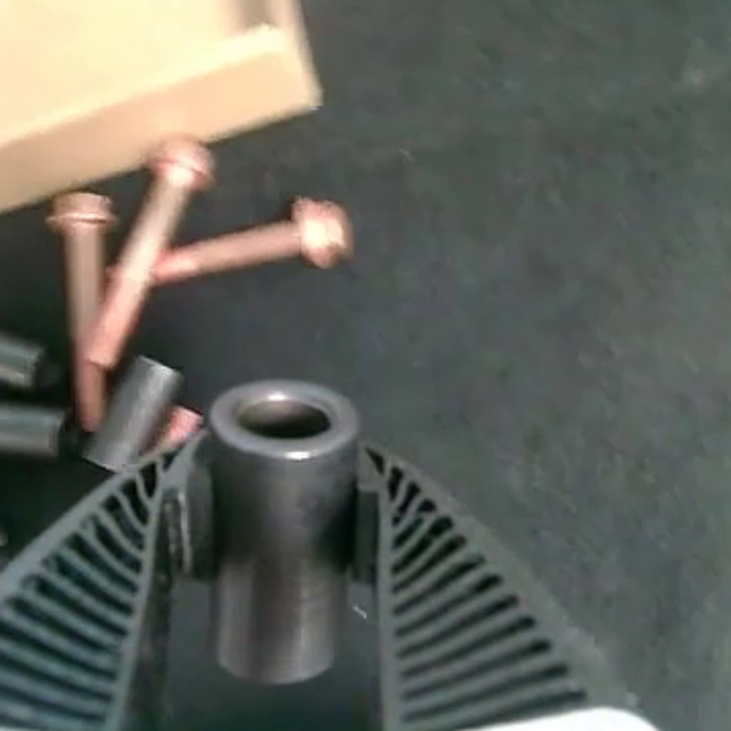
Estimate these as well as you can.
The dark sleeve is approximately 0.7 inches in width.
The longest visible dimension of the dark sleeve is 1.7 inches.
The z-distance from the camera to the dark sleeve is 4.9 inches.
